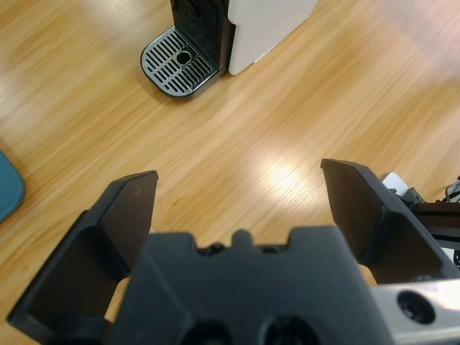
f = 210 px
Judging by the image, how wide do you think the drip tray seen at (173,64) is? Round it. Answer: ~0.08 m.
